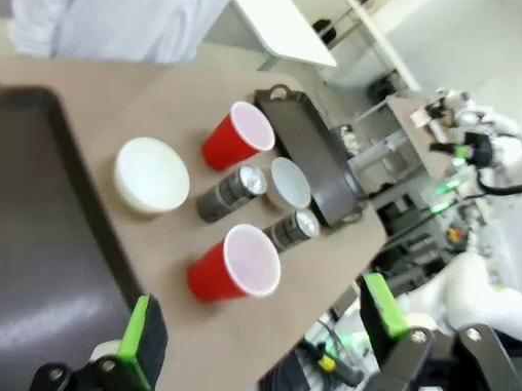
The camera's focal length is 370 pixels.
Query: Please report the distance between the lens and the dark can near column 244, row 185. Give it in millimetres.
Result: ~529 millimetres
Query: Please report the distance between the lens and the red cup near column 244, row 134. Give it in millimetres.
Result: ~606 millimetres
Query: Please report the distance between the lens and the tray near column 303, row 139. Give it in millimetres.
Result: ~990 millimetres
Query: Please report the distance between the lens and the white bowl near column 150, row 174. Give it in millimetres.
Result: ~500 millimetres
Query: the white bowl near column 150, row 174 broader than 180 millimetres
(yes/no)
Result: No
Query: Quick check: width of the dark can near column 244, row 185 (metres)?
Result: ~0.048 metres
